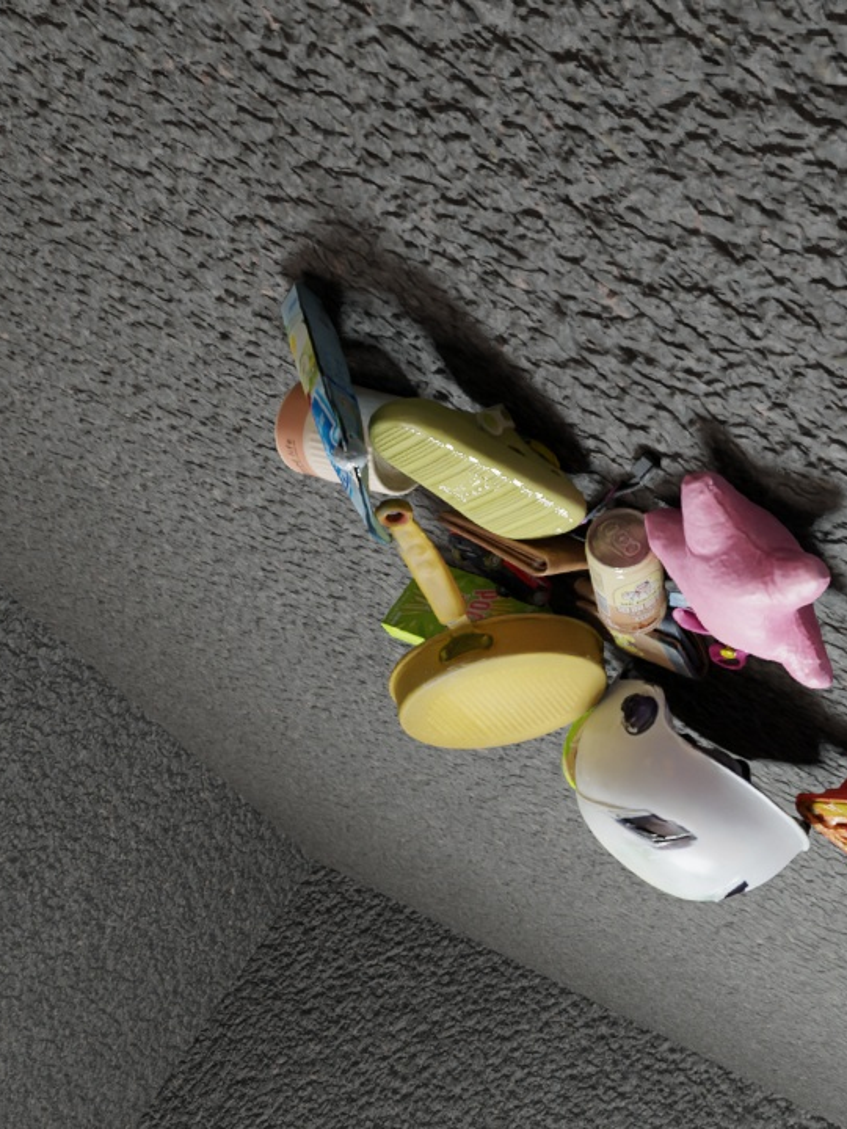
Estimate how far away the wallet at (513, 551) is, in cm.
118.3
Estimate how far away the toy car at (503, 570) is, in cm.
128.5
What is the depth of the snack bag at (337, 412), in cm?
106.9
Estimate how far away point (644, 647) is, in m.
1.252
